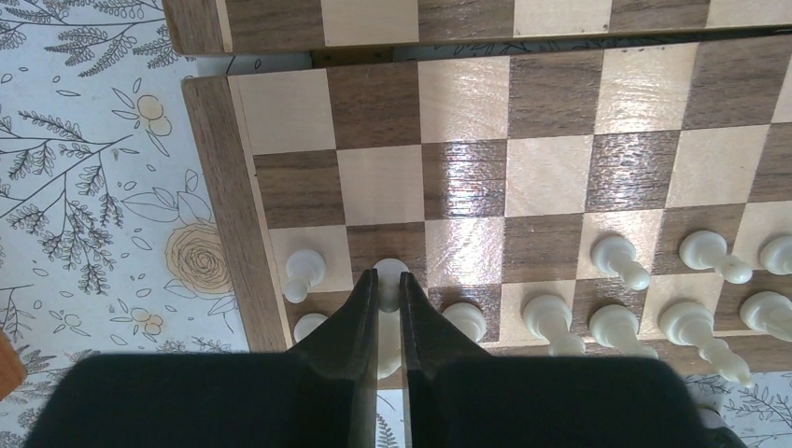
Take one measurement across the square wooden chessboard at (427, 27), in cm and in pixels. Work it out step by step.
Actual span ≈ 19.0 cm
Edges: (169, 27), (756, 27)
Apparent span = 756 - 169 = 587 px
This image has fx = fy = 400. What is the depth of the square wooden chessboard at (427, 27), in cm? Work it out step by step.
Distance = focal length × actual span / apparent span = 400 × 19.0 / 587 = 12.9 cm
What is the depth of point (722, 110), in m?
0.138
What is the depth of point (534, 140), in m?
0.143
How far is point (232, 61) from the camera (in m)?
0.158
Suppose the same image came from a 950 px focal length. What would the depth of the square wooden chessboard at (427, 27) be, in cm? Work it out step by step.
Distance = focal length × actual span / apparent span = 950 × 19.0 / 587 = 30.7 cm
